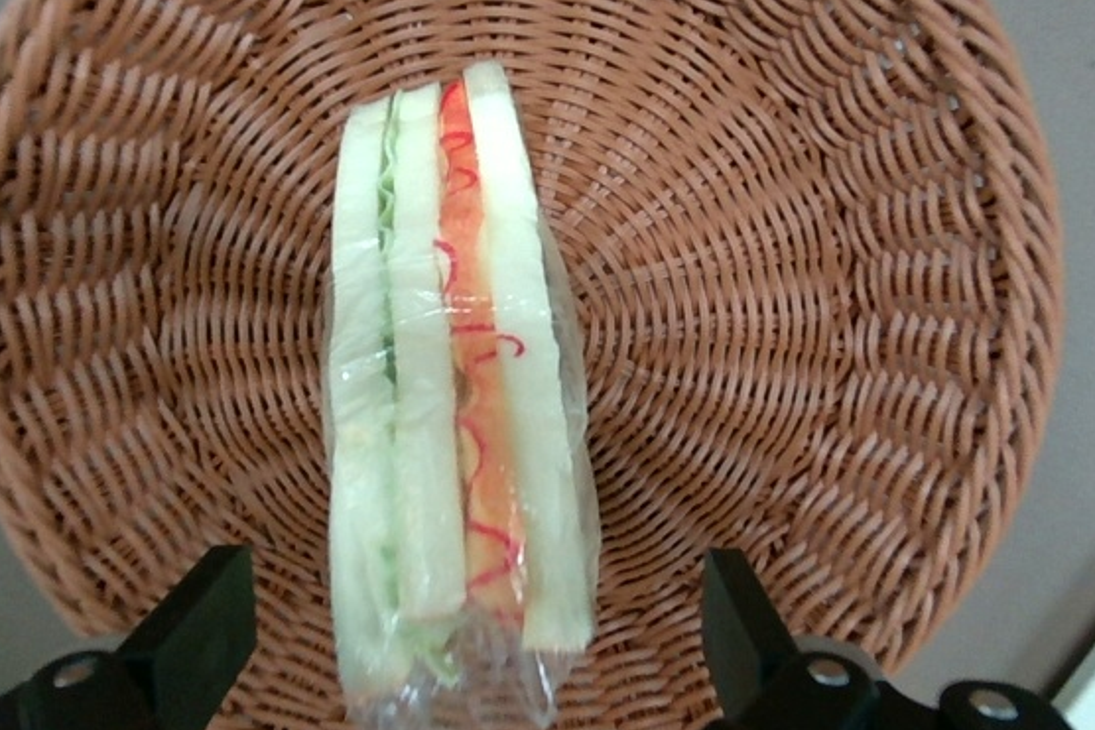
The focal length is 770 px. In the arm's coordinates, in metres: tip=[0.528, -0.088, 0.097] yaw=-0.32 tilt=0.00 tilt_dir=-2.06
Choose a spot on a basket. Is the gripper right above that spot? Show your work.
Basket: at (792, 158)
Spot straight below the gripper: (484, 559)
Offset right in the image ~ 0.091 m
Offset up in the image ~ 0.086 m
Image right, in the arm's axes = (cos(yaw), sin(yaw)) = (cos(-0.32), sin(-0.32)) = (0.949, -0.315)
Image up, in the arm's axes = (-sin(yaw), cos(yaw)) = (0.315, 0.949)
Move = offset right * image right + offset up * image up = 0.091 * (0.949, -0.315) + 0.086 * (0.315, 0.949) = (0.113, 0.053) m
Target = tip + move = (0.528, -0.088) + (0.113, 0.053) = (0.641, -0.035) m
Distance to move = sqrt(0.113**2 + 0.053**2) = 0.125 m
Lined up (within 0.02 m)? 0.125 >= 0.02, so no
